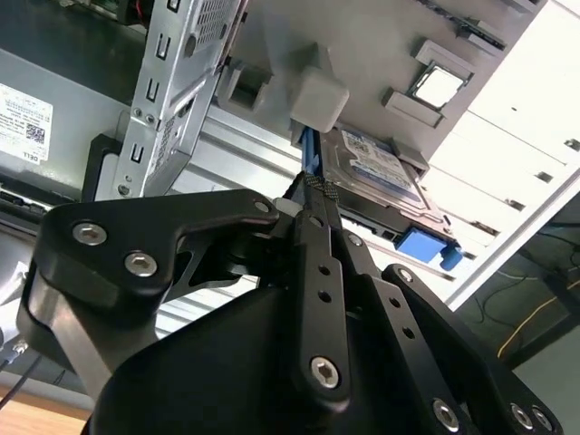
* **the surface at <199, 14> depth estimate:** 17.4 centimeters
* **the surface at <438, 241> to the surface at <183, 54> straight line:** 18.8 centimeters
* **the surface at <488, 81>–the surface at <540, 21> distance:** 5.7 centimeters
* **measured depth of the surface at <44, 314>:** 7.6 centimeters
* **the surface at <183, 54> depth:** 17.7 centimeters
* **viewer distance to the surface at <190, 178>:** 39.9 centimeters
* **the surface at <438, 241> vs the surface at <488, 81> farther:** The surface at <488, 81>
